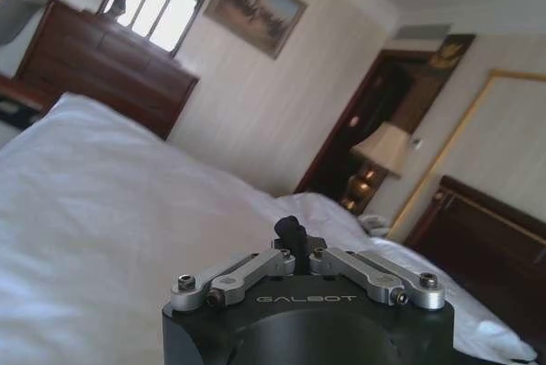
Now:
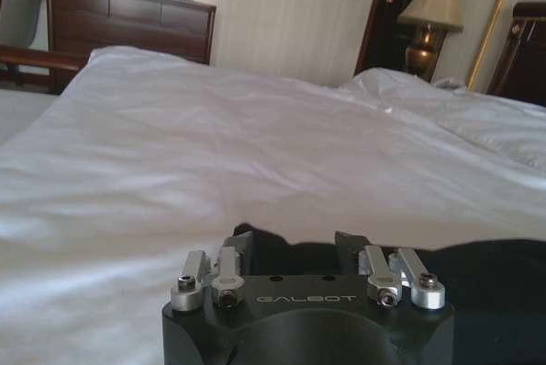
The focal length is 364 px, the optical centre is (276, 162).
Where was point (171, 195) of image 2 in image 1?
[66, 332]
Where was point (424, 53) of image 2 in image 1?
[364, 186]
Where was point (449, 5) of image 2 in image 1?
[394, 154]
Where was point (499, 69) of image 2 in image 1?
[418, 224]
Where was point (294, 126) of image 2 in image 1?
[213, 253]
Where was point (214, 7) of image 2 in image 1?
[197, 79]
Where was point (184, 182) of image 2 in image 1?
[84, 318]
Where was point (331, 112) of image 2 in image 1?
[255, 239]
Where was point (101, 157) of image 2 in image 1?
[19, 268]
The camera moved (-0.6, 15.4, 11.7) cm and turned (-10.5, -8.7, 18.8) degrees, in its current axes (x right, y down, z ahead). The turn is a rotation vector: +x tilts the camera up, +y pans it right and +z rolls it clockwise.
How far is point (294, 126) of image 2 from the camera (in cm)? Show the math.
In image 1: (213, 253)
Lens distortion: small
Corrected for the turn = (213, 253) rotated by (10.5, 8.7, -18.8) degrees = (290, 191)
Disparity in y = 191 - 126 = 65 px
Pixels from centre = 191 - 162 = 29 px
Depth = (focal length × move down - pixels from centre × move ahead) / disparity = (364 × 15.4 - 29 × 11.7) / 65 = (5605.6 - 339.3) / 65 = 5266.3 / 65 = 81.0 cm
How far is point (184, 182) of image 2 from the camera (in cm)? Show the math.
In image 1: (84, 318)
Lens distortion: small
Corrected for the turn = (84, 318) rotated by (10.5, 8.7, -18.8) degrees = (201, 277)
Disparity in y = 277 - 182 = 95 px
Pixels from centre = 277 - 162 = 115 px
Depth = (focal length × move down - pixels from centre × move ahead) / disparity = (364 × 15.4 - 115 × 11.7) / 95 = (5605.6 - 1345.5) / 95 = 4260.1 / 95 = 44.8 cm
